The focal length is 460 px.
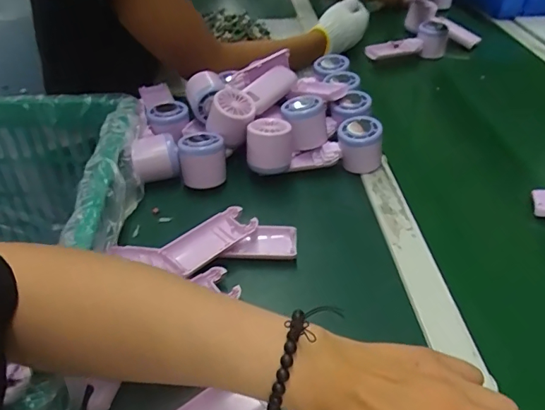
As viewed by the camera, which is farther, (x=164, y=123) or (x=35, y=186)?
(x=35, y=186)

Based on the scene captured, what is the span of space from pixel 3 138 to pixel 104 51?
300mm

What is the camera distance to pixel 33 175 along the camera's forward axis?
0.70 meters

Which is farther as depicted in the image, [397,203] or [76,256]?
[397,203]

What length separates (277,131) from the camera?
55.6 cm

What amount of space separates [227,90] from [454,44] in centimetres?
57.4

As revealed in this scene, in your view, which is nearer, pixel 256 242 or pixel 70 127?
pixel 256 242

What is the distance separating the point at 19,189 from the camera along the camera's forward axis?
711 mm

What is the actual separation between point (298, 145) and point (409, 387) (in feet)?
1.25

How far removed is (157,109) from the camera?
2.037ft

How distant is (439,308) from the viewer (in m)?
0.45

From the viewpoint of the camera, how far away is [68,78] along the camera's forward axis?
3.160 ft

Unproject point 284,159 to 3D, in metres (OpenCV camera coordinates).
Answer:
(0.015, -0.056, 0.571)

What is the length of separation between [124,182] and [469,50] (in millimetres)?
753

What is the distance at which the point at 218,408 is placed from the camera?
0.36 m

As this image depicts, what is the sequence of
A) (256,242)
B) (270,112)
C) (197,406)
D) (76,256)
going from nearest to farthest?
1. (76,256)
2. (197,406)
3. (256,242)
4. (270,112)

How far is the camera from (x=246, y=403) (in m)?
0.36

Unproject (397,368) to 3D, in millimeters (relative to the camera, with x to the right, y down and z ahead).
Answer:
(79, 102, 290)

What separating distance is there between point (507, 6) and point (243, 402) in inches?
42.43

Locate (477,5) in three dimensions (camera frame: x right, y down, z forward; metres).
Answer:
(0.477, -0.463, 1.074)

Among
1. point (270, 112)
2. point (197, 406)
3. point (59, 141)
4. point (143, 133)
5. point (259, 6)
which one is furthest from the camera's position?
point (259, 6)

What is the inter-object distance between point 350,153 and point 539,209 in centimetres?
23.3

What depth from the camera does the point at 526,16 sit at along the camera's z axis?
107.1 cm
